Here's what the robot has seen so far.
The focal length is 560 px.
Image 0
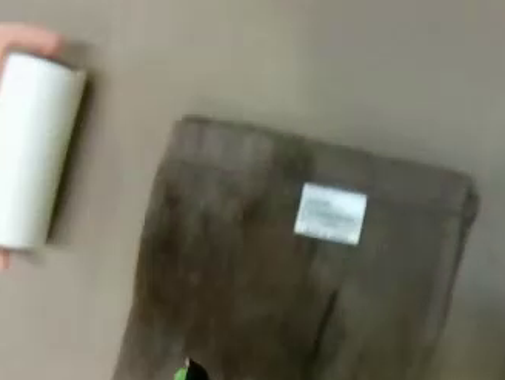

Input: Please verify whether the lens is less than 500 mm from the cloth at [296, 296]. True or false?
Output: true
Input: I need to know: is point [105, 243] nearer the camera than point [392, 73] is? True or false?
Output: false
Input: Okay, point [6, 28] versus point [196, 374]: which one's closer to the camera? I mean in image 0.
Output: point [196, 374]
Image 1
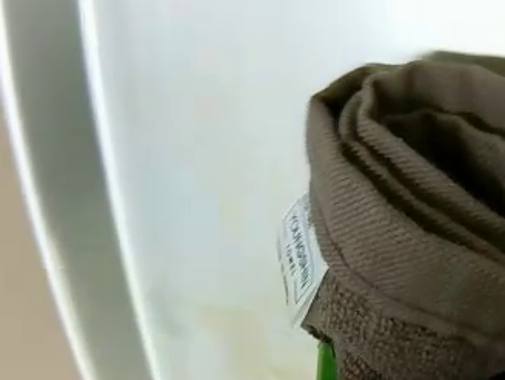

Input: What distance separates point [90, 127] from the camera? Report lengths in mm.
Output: 177 mm
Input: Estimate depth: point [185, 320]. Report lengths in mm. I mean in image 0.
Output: 288 mm
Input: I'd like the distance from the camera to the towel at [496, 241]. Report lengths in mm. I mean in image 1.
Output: 100 mm
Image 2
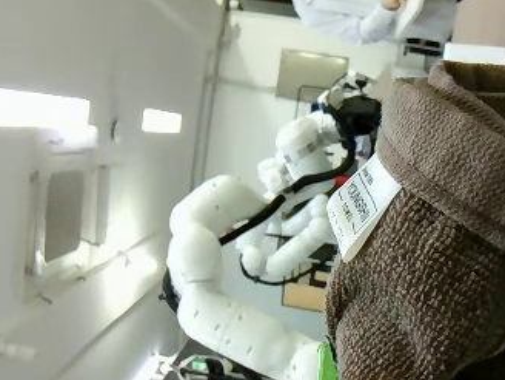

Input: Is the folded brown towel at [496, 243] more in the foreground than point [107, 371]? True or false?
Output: true
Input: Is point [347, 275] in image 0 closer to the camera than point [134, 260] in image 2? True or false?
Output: true
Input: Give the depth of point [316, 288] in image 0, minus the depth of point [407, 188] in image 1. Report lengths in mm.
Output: 157 mm
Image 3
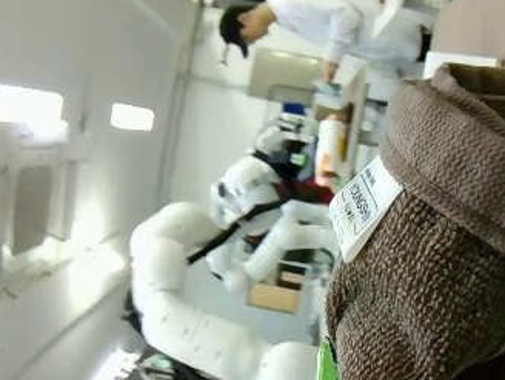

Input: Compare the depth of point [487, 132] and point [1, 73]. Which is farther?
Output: point [1, 73]
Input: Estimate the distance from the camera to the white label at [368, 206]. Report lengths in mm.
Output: 121 mm
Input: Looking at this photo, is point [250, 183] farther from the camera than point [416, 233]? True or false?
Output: true
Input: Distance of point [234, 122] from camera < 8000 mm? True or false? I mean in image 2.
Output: true
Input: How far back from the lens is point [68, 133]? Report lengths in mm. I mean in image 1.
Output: 174 mm
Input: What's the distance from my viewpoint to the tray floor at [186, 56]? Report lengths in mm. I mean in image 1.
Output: 152 mm
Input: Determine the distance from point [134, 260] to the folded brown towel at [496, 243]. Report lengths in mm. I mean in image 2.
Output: 4600 mm
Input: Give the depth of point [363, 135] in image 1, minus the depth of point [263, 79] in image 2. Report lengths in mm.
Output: -5343 mm
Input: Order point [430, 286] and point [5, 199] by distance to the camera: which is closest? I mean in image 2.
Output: point [430, 286]
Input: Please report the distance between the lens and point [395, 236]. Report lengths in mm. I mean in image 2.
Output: 112 mm
